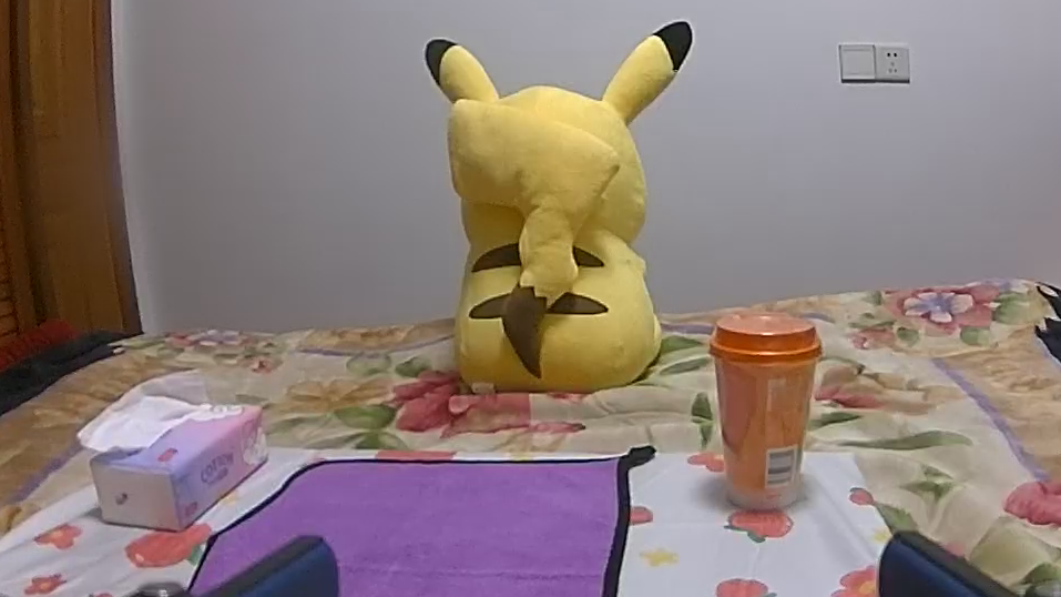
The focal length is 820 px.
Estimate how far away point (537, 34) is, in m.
1.810
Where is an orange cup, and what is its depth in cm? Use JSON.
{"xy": [765, 354], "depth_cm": 55.9}
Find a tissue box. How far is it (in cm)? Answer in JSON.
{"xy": [162, 484], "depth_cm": 56.0}
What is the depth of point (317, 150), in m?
1.905
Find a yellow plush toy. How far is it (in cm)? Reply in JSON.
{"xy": [543, 163], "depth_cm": 86.1}
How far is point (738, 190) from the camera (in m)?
1.871
